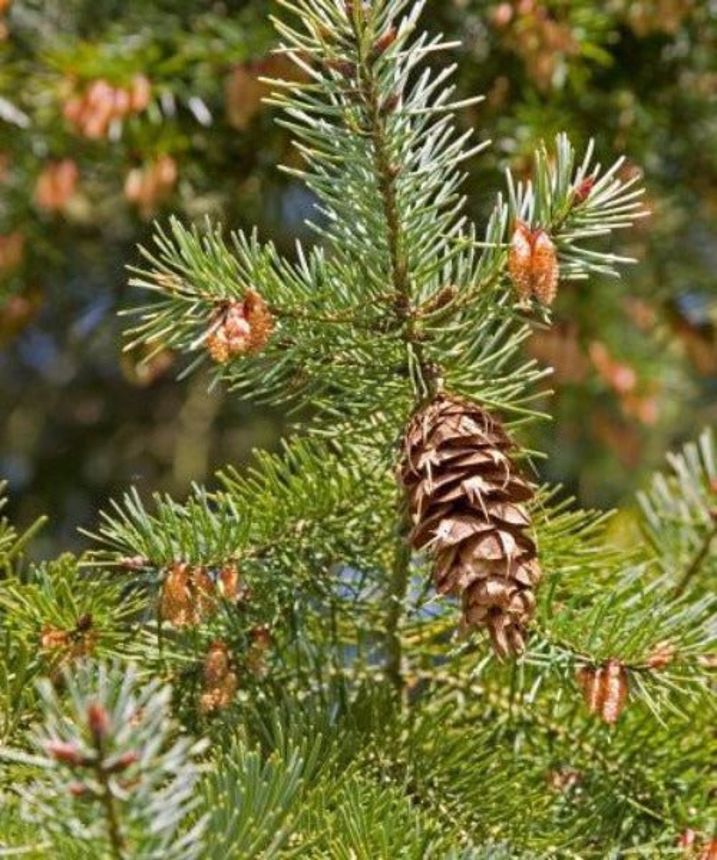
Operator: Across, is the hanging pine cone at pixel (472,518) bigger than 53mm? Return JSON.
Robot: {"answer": false}
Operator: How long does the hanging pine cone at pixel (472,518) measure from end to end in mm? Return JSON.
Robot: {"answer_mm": 73}
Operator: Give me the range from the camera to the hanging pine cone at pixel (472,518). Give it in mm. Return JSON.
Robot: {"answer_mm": 587}
